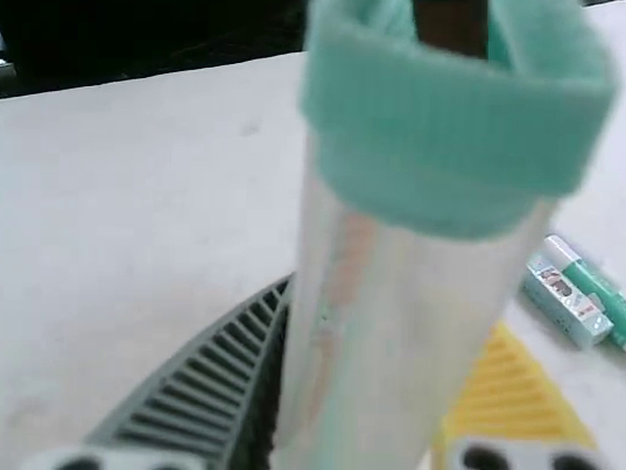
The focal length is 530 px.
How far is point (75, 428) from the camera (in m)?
0.222
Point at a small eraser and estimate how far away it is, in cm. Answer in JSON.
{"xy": [563, 301], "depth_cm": 26.0}
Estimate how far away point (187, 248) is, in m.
0.295
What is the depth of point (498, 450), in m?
0.077
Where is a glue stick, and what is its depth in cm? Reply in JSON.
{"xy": [602, 301], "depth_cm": 26.1}
